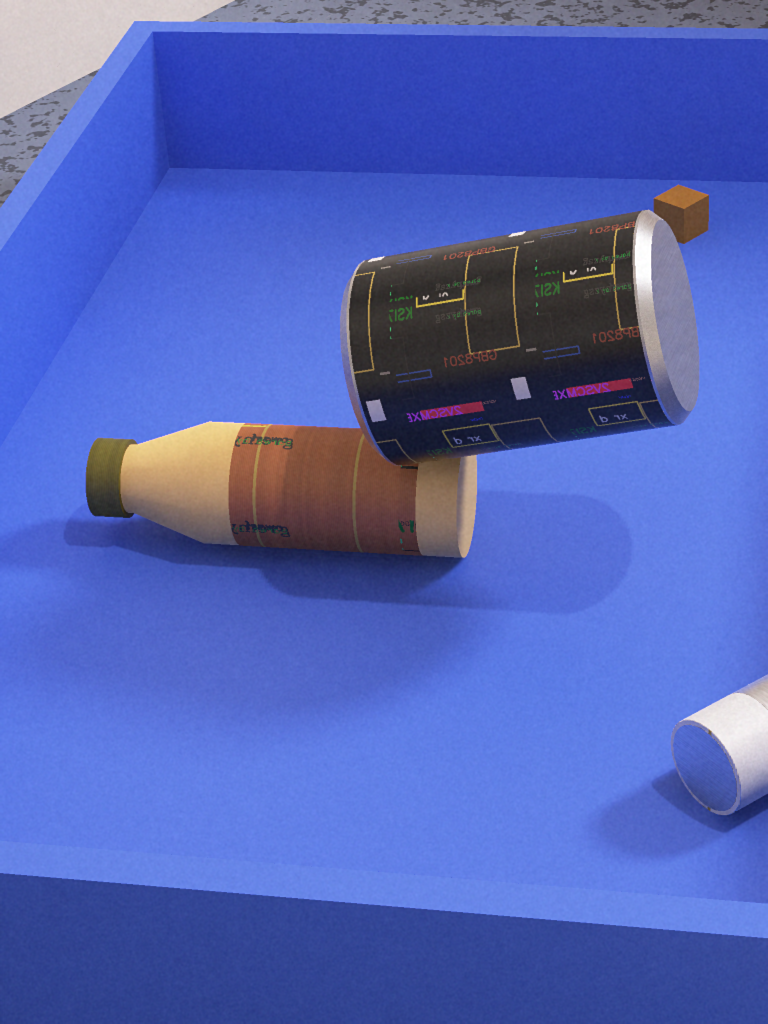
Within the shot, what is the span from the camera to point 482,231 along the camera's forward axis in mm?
1106

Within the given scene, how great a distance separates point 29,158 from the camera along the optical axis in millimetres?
1213

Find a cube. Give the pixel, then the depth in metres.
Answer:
(684,212), 1.073 metres

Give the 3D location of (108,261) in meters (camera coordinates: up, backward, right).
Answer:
(0.116, -1.098, -0.127)

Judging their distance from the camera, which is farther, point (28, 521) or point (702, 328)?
point (702, 328)

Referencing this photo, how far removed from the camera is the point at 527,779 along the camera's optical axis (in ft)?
2.544

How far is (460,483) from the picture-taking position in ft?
2.824

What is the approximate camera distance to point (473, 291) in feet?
2.621

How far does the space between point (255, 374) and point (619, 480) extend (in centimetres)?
17.6

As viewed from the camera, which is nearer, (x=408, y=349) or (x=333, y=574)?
(x=408, y=349)

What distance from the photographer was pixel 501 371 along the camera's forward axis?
795 mm

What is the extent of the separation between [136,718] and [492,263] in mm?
197

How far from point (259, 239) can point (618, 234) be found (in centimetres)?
35.2

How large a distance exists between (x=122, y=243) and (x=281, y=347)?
13.2 centimetres

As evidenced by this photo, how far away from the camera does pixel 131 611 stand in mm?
869

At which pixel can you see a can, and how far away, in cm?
(521,340), 79.0 cm

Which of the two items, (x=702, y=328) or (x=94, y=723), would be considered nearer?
(x=94, y=723)

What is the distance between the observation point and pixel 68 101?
127.1cm

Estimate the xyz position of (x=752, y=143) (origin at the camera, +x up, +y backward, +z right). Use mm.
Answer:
(173, -1120, 173)
